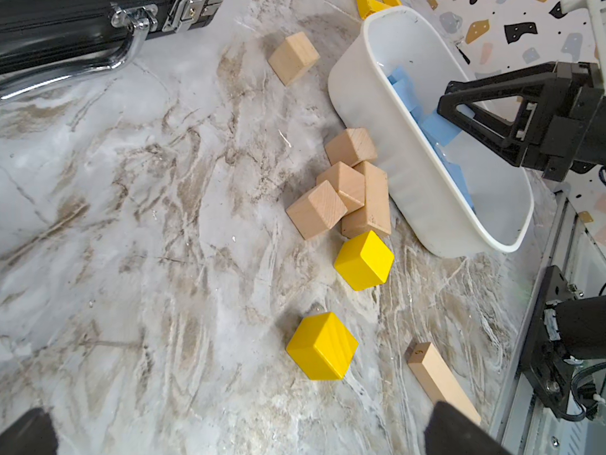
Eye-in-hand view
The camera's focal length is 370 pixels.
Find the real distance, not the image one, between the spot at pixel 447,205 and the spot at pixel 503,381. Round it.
19 cm

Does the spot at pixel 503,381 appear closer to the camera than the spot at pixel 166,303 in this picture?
Nope

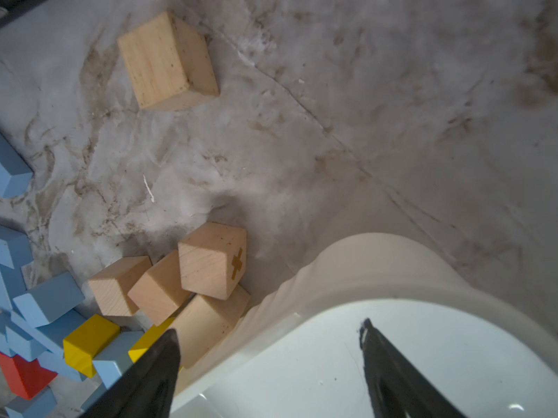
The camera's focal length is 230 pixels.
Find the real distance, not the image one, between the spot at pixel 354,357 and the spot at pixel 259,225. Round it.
10 cm

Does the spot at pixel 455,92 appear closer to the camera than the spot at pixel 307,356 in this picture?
Yep

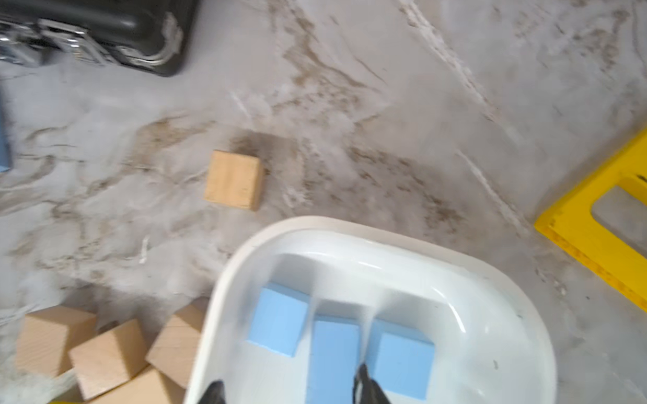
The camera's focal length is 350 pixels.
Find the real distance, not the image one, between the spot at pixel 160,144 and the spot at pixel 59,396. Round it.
17 cm

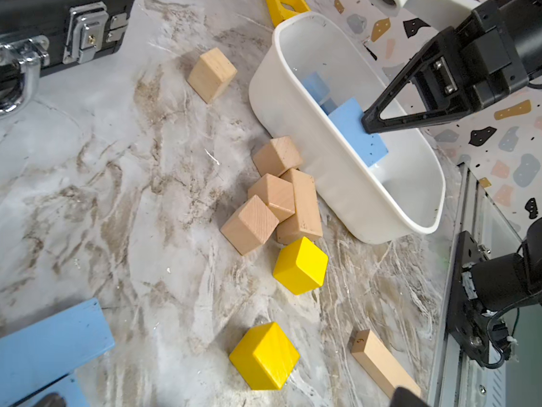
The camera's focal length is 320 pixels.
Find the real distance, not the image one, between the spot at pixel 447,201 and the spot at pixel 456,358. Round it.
26 cm

